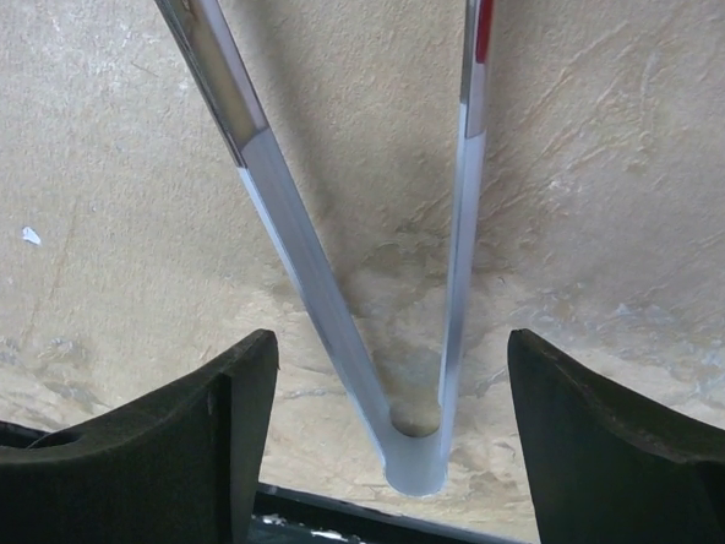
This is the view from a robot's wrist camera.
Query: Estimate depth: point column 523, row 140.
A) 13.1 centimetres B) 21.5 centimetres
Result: A
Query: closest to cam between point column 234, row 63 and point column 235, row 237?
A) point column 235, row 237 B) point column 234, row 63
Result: B
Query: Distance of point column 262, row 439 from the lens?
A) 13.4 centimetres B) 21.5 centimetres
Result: A
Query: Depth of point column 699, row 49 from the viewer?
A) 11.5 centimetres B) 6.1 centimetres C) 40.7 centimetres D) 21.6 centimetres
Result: A
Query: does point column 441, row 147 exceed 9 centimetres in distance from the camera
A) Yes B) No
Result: A
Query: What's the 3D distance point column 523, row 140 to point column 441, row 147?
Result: 2.0 centimetres
